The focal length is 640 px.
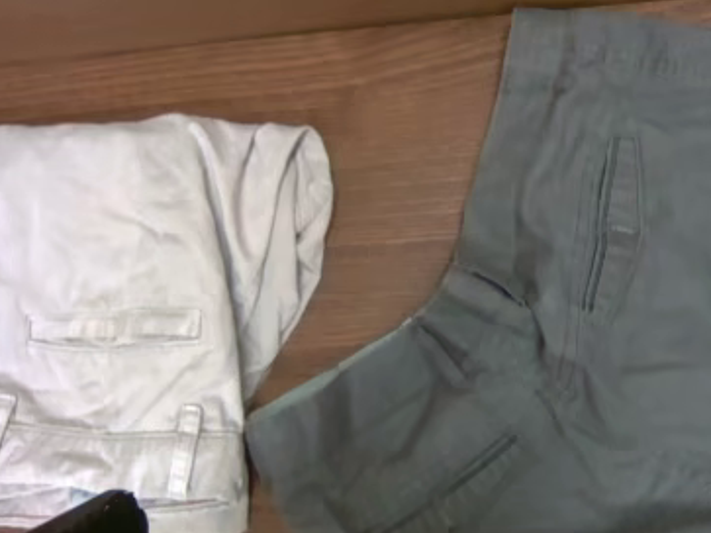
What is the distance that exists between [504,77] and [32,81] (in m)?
0.366

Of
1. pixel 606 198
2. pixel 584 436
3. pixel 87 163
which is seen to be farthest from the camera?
pixel 87 163

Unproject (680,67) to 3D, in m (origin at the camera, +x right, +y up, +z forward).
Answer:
(0.226, 0.140, 0.422)

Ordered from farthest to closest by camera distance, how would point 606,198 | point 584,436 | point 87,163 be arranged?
point 87,163, point 606,198, point 584,436

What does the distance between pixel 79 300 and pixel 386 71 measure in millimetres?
263

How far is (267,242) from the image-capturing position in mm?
429

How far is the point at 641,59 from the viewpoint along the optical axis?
1.411ft

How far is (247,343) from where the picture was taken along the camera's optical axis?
0.428 metres

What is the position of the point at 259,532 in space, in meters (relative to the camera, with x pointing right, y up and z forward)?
(-0.063, -0.176, 0.426)

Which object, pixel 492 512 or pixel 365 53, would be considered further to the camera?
pixel 365 53

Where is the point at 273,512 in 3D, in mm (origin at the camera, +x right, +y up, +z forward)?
(-54, -164, 426)

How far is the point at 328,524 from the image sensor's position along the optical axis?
0.414m

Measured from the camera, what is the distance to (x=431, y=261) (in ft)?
1.430

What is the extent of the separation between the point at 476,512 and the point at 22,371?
1.021 feet

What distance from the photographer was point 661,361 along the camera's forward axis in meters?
0.385

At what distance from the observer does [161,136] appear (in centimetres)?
44.7

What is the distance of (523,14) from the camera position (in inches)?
17.97

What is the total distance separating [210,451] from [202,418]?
2.0 cm

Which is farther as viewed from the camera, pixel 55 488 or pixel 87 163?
pixel 87 163

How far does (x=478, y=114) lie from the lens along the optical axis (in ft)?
1.478

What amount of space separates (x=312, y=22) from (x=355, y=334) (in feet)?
0.753

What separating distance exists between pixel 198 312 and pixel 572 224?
9.75 inches

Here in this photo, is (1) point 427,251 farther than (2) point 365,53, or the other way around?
(2) point 365,53
